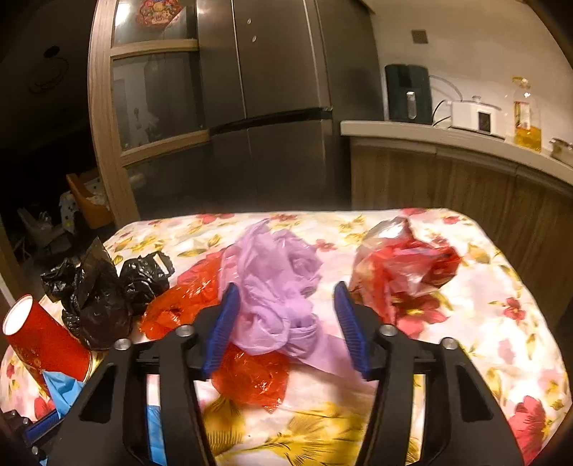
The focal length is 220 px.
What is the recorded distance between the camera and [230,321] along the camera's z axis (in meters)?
0.095

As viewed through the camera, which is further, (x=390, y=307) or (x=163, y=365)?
(x=390, y=307)

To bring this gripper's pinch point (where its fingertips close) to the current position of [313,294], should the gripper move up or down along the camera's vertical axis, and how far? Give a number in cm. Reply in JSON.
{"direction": "down", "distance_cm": 2.1}

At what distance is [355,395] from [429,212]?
0.366m

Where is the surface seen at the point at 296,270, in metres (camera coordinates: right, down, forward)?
(0.011, 0.033, 0.203)

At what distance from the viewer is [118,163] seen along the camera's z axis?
0.795m

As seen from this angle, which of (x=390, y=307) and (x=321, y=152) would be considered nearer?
(x=390, y=307)

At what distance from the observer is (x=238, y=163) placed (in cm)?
101.4

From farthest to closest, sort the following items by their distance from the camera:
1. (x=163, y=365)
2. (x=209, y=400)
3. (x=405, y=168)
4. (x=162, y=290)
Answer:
(x=405, y=168), (x=162, y=290), (x=209, y=400), (x=163, y=365)

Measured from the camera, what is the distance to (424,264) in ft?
0.495

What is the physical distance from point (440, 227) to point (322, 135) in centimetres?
49.2

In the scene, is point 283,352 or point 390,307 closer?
point 283,352

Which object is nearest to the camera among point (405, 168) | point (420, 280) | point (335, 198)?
point (420, 280)

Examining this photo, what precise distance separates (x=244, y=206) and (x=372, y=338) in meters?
1.097

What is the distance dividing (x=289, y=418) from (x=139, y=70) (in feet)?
4.478

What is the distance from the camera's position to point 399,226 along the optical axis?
167 millimetres

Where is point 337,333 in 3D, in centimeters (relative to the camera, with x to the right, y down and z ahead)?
(4.1, 7.8, 15.7)

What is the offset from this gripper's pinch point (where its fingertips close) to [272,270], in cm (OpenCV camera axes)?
(-0.9, -1.4, 0.7)

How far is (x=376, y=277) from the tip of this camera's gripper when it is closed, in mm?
73

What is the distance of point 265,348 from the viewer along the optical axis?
0.108 metres

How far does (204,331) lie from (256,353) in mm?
44

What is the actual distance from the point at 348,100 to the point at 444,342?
2.941 feet

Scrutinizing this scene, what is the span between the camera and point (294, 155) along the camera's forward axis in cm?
77.3

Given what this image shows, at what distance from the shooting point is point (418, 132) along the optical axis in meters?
0.548

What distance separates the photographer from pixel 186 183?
115.3 cm

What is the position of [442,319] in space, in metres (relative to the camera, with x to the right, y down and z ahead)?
(0.143, 0.078, 0.153)

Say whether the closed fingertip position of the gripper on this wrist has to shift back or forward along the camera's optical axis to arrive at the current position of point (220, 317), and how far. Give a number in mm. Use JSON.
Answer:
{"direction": "back", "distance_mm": 42}
